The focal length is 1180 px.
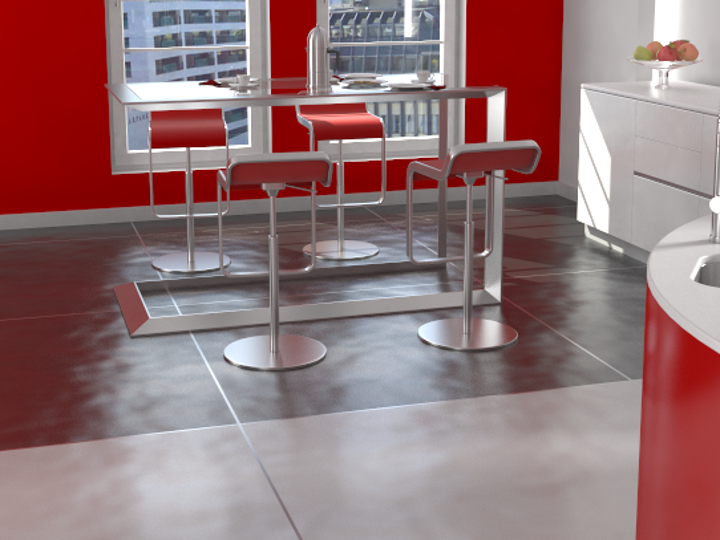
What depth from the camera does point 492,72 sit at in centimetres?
767

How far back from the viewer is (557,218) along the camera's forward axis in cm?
728

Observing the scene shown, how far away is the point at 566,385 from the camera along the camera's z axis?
14.6ft

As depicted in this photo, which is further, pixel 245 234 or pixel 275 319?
pixel 245 234

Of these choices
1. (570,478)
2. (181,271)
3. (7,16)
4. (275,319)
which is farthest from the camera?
(7,16)

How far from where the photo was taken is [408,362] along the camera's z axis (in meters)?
4.69

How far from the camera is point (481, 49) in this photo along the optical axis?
25.0ft

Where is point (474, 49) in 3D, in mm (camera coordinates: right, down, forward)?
(748, -1435, 7603)

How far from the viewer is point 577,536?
10.9ft

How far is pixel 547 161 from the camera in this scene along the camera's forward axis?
7.95 m

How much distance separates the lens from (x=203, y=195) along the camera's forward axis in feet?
24.0

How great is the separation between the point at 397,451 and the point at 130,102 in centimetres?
188

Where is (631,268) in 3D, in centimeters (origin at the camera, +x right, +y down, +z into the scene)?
(139, -1, 610)

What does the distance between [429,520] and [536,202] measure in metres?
4.61

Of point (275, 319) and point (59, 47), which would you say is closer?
point (275, 319)

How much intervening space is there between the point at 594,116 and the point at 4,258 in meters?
3.31

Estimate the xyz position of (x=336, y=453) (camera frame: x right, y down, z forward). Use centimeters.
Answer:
(-8, 59, 385)

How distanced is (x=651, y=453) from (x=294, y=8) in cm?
517

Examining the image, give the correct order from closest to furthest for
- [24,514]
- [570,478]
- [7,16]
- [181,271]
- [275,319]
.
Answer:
1. [24,514]
2. [570,478]
3. [275,319]
4. [181,271]
5. [7,16]

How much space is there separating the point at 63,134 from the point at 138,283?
1.72 m

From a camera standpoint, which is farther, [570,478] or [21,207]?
[21,207]

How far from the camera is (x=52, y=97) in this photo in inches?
271

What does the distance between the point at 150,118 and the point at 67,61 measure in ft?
3.46
